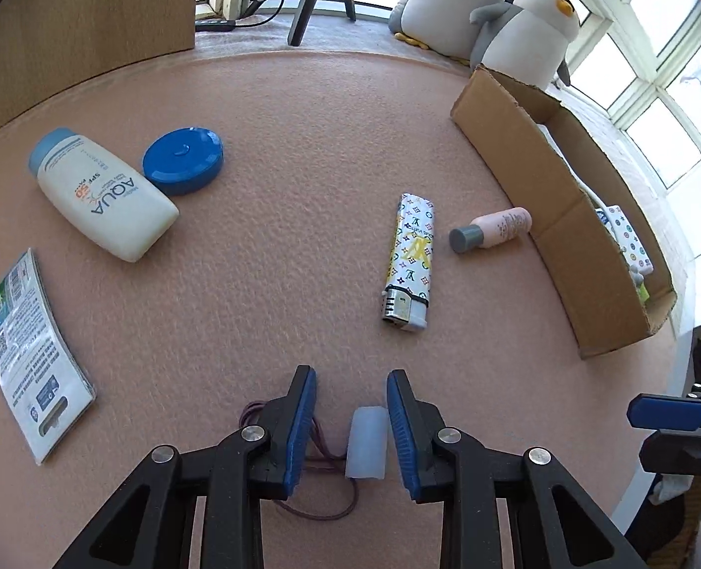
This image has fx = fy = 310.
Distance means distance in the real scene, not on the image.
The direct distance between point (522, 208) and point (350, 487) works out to 20.4 cm.
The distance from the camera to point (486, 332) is 15.9 cm.
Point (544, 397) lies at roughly 15.1 cm from the camera.
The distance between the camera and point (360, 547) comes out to 9.6 cm.
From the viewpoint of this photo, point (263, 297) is 13.5 cm away.
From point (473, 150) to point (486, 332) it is 17.0 cm.
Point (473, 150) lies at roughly 23.8 cm from the camera.
